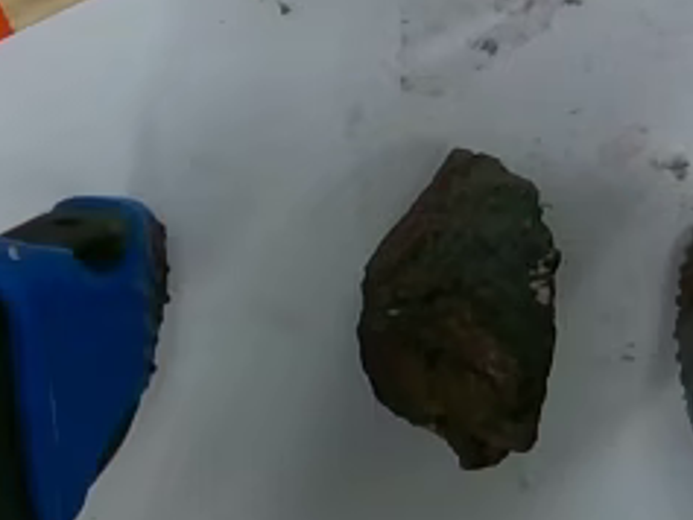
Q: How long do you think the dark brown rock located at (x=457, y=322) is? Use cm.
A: 3 cm
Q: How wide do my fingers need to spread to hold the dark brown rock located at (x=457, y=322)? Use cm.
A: 2 cm
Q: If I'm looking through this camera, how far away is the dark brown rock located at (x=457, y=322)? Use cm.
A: 10 cm
